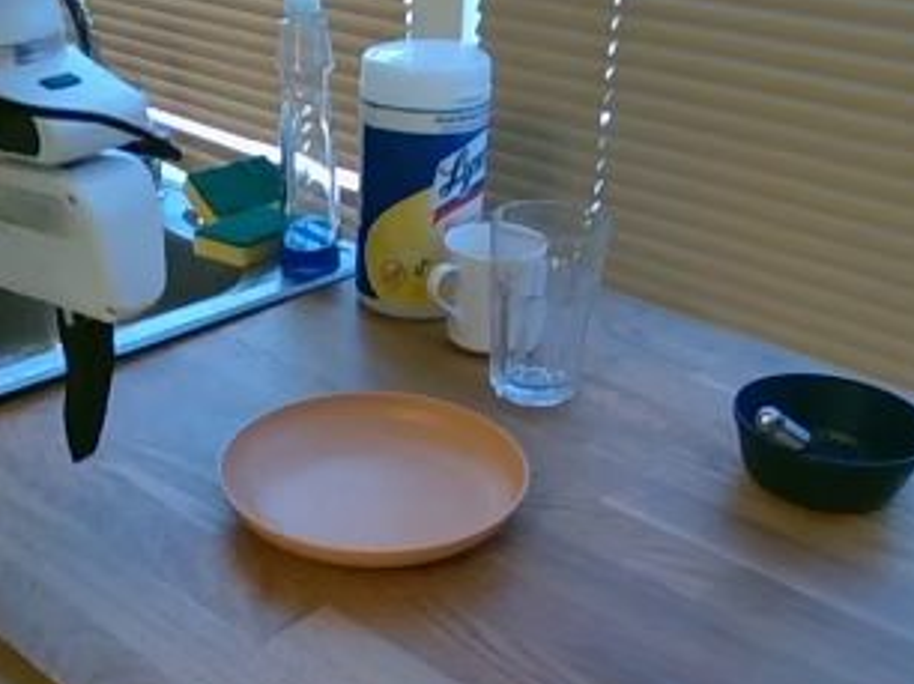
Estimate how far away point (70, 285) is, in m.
0.58
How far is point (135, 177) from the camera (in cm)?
55.5
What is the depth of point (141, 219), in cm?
55.9
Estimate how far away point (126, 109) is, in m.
0.55
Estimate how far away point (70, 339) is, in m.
0.61
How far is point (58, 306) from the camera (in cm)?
60.0
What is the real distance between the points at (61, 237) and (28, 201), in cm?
2.7
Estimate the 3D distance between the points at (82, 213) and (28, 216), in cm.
5.0
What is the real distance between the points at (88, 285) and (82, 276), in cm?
0.5
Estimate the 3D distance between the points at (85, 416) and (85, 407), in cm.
0.6
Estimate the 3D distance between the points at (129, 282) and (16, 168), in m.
0.07
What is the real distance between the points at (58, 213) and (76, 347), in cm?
7.3
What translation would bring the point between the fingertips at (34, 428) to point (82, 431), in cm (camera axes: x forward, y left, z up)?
-4.0, -3.6, -0.4
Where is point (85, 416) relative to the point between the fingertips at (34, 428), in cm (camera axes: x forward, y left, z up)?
-4.3, -3.8, 0.4
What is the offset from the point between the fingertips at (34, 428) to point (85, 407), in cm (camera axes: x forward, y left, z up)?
-4.7, -3.9, 0.9
